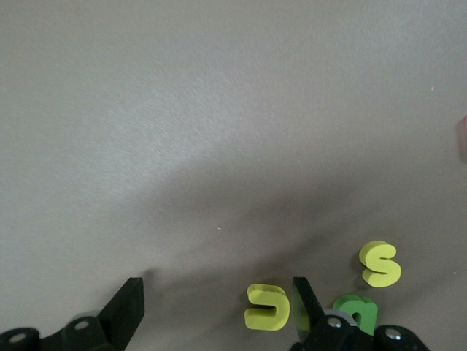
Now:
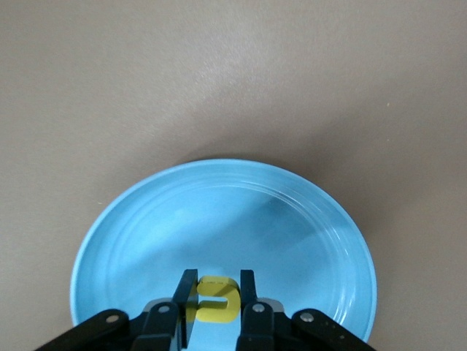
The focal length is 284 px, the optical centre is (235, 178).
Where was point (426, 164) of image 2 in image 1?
out of view
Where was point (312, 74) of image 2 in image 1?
out of view
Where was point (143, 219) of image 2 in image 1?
out of view
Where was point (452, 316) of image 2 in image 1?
out of view
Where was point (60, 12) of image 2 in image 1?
out of view
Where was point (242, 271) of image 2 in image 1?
on the gripper
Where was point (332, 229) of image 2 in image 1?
out of view
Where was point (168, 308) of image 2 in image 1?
on the gripper
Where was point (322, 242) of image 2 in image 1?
out of view
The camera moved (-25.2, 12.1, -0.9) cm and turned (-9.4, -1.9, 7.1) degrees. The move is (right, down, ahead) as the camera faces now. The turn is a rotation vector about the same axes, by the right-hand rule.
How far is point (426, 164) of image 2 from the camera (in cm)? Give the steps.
Same point in image 1: out of view, so can't triangulate
Depth ≈ 19.2 cm
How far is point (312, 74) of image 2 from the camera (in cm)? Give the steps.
Same point in image 1: out of view, so can't triangulate
Depth ≈ 17.8 cm
